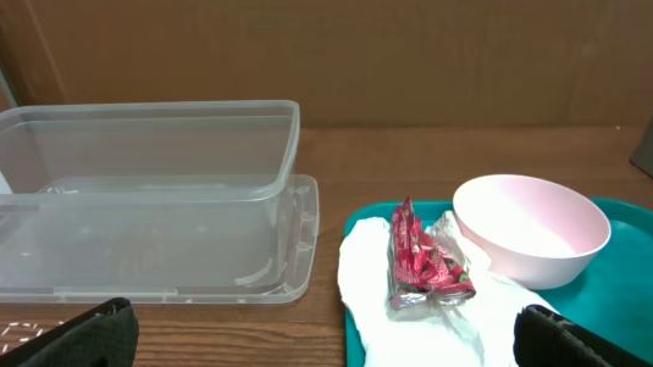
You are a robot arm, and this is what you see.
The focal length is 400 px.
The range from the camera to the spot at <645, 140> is 47.3 centimetres.
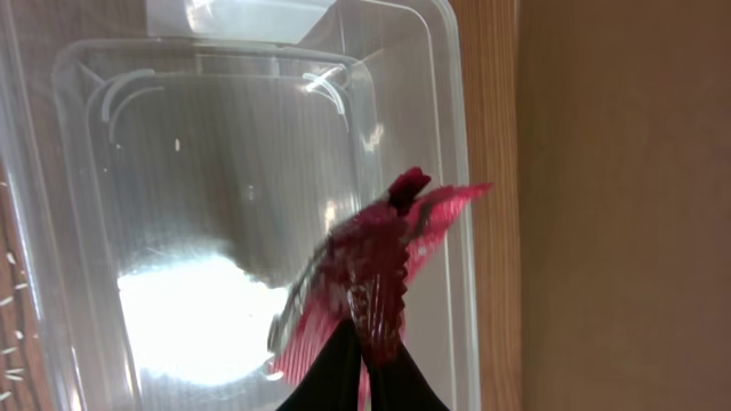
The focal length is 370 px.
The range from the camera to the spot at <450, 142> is 21.3 centimetres.
